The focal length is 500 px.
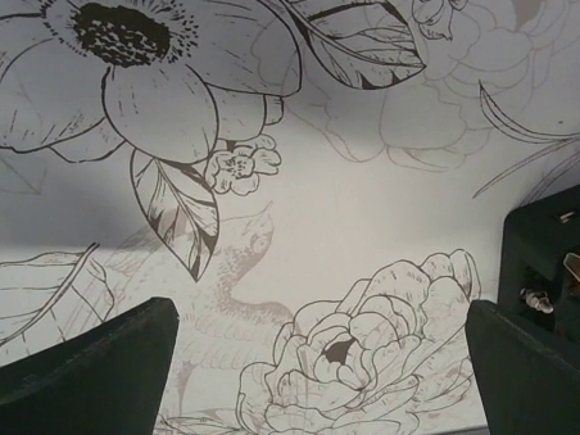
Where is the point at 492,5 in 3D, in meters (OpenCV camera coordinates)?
(0.066, -0.069, 0.164)

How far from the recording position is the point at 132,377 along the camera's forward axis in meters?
0.119

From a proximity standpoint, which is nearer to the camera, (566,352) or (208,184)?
(566,352)

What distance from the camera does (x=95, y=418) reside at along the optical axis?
10.0cm

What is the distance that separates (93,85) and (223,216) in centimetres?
5.6

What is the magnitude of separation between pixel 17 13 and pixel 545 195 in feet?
0.671

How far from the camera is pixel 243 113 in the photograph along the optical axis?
0.156 m

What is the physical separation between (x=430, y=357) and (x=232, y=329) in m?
0.112

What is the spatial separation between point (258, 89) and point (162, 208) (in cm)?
4.8

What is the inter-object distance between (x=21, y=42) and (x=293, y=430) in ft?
0.652

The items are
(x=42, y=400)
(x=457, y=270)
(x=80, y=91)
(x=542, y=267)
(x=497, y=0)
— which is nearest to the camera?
(x=42, y=400)

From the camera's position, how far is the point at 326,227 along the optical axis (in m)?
0.187

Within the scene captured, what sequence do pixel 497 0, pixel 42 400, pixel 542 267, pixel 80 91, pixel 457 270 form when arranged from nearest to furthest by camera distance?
1. pixel 42 400
2. pixel 80 91
3. pixel 497 0
4. pixel 542 267
5. pixel 457 270

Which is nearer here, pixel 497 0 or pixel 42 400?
pixel 42 400

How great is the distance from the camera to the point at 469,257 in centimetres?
22.1

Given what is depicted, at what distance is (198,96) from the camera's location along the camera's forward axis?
0.149m

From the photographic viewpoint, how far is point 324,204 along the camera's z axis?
0.182 metres

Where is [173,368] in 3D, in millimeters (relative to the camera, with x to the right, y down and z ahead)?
(-46, 60, 198)

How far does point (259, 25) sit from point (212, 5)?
1.4 centimetres

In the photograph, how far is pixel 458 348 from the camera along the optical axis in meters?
0.255

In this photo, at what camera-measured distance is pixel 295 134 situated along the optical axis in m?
0.164

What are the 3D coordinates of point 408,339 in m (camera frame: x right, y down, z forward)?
(0.057, 0.059, 0.237)
